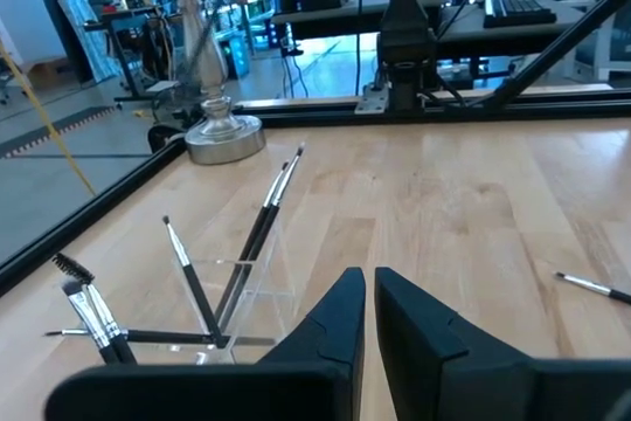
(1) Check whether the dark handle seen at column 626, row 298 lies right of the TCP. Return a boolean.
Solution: True
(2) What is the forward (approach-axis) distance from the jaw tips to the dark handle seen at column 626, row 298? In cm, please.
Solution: About 15.6 cm
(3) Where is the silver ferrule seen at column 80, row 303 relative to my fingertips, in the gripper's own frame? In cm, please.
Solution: Left 13.4 cm, down 5.0 cm and forward 6.5 cm
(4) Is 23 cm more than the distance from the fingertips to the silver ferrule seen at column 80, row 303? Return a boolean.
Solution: True
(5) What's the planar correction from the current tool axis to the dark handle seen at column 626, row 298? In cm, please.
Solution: Right 22.2 cm and down 10.4 cm
